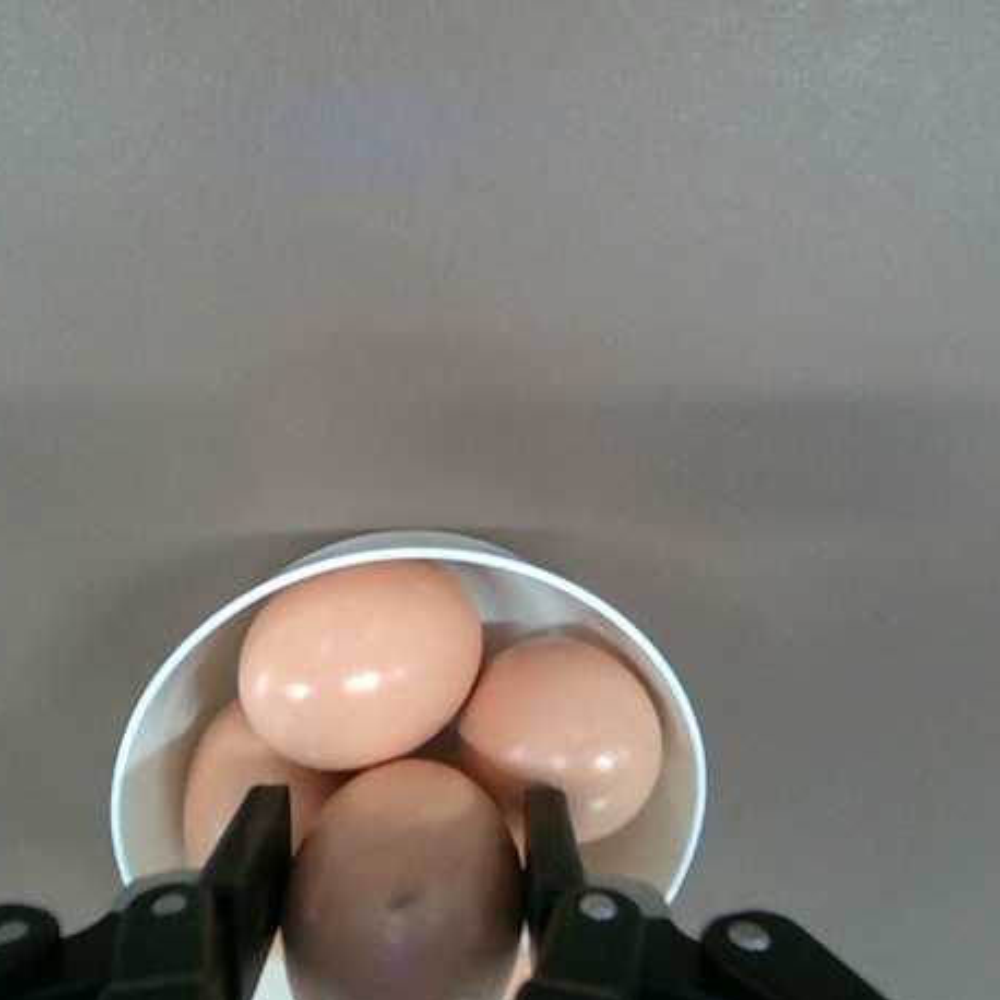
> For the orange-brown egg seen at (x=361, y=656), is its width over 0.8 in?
yes
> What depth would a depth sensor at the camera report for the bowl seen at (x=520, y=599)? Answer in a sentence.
From the lens, the bowl seen at (x=520, y=599) is about 7.5 in away.
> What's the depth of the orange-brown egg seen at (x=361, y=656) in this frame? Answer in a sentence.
The orange-brown egg seen at (x=361, y=656) lies at roughly 6.1 in from the camera.
